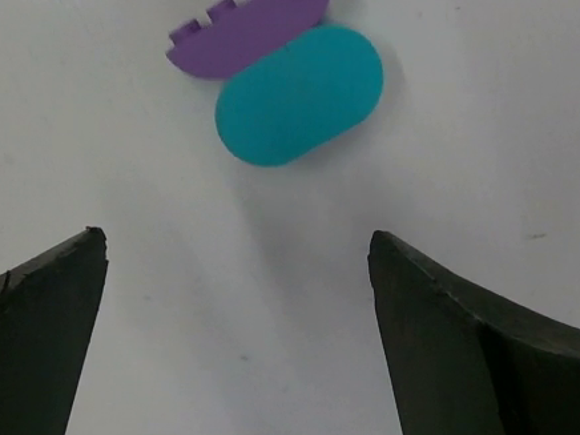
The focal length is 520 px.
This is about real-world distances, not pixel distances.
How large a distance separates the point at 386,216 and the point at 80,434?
207 mm

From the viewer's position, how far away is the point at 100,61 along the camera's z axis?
0.670 feet

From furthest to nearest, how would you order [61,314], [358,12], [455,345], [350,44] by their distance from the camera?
[358,12]
[350,44]
[61,314]
[455,345]

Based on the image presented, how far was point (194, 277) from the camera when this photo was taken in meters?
0.251

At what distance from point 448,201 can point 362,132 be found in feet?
0.171

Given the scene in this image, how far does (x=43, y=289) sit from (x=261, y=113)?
10.4 centimetres

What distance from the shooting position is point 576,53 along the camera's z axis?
8.41 inches

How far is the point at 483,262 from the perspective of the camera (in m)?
0.255

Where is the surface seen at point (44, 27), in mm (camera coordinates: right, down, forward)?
(-98, -76, 197)

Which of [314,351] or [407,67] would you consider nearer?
[407,67]

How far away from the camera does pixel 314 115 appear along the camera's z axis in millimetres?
187

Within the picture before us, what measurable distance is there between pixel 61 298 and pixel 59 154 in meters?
0.125

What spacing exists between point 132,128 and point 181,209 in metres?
0.043

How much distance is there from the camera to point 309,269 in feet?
0.826

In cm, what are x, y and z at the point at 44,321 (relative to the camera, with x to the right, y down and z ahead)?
(-5.1, 2.1, 10.6)

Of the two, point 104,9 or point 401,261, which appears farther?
point 104,9

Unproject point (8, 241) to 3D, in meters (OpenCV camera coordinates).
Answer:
(-0.132, 0.011, 0.238)

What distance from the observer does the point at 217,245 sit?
0.801 feet

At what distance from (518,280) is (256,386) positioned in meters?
0.142

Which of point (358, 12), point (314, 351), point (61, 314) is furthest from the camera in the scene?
point (314, 351)

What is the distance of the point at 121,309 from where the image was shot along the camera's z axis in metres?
0.257

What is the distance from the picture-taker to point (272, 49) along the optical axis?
0.176 metres

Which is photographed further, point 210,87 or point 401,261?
point 210,87
